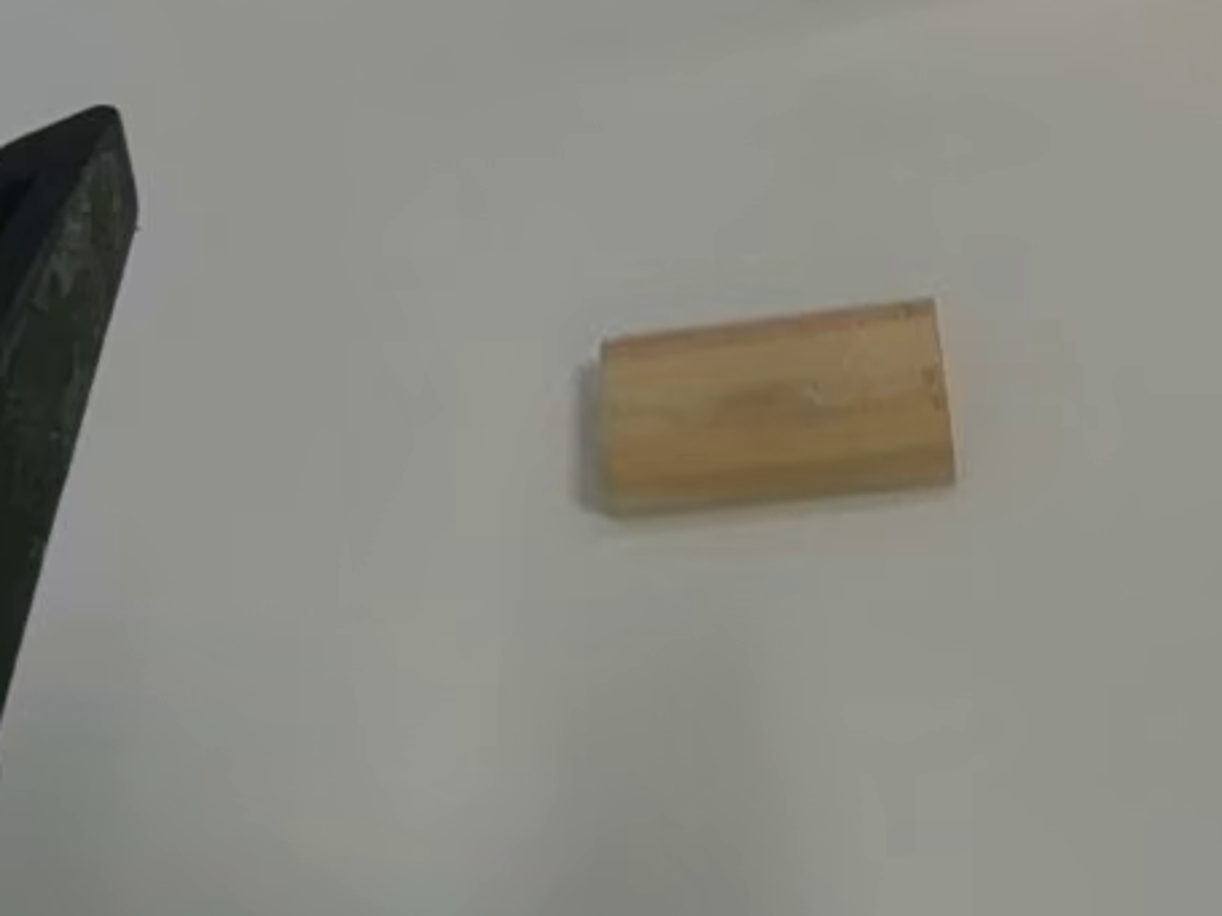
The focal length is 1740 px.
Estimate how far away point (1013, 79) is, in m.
0.355
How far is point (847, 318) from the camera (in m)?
0.312
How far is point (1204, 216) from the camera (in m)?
0.326
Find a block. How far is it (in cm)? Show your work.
Location: (777, 409)
Opposite edges: (597, 429), (947, 390)
Size in pixels = sqrt((947 - 597)^2 + (429 - 390)^2) = 352 px
True size ≈ 6.2 cm
Depth = focal length * true size / size in pixels = 1740 * 6.2 / 352 = 30.6 cm
